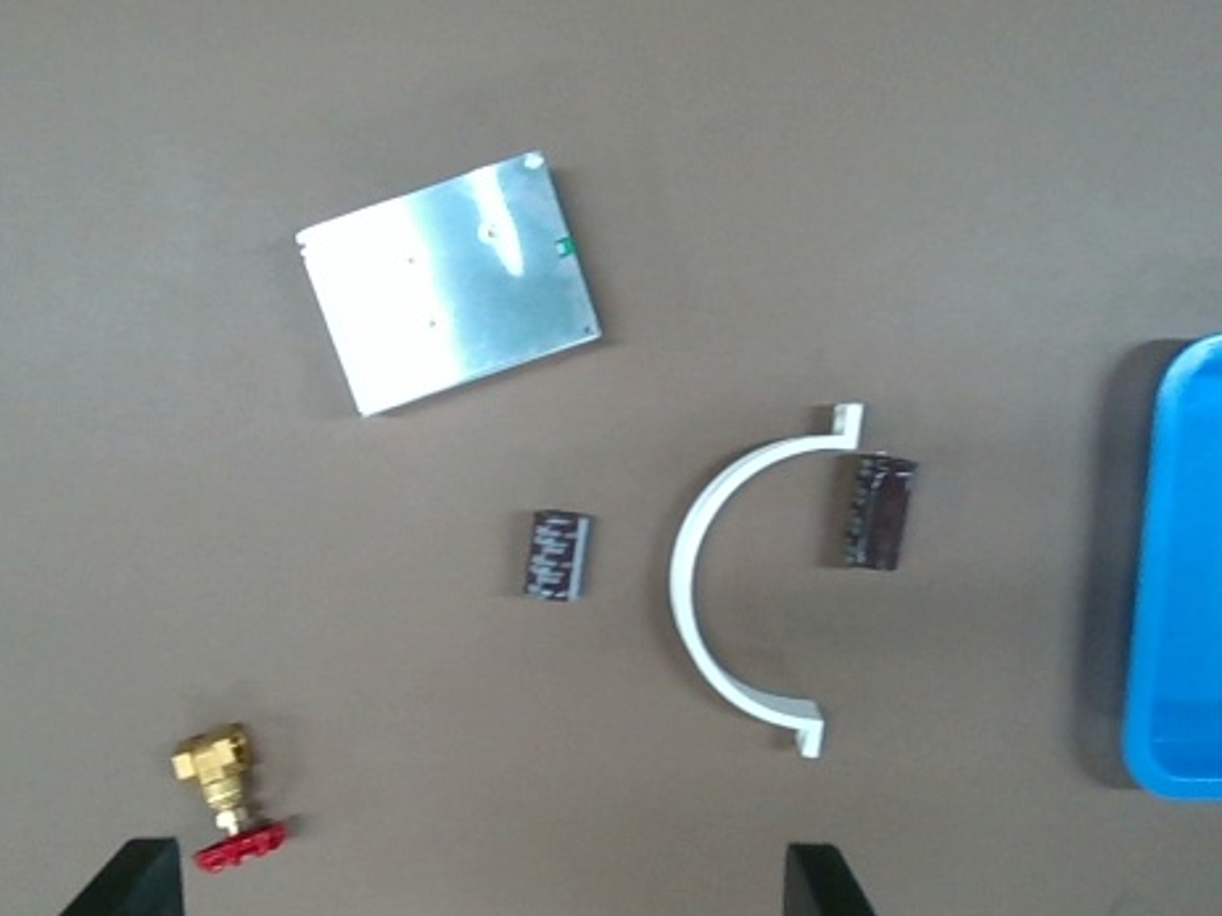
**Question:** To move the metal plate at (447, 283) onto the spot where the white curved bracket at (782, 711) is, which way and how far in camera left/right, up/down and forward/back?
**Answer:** 183 millimeters to the right, 228 millimeters down, 52 millimeters forward

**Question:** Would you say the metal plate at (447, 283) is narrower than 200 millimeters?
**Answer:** yes

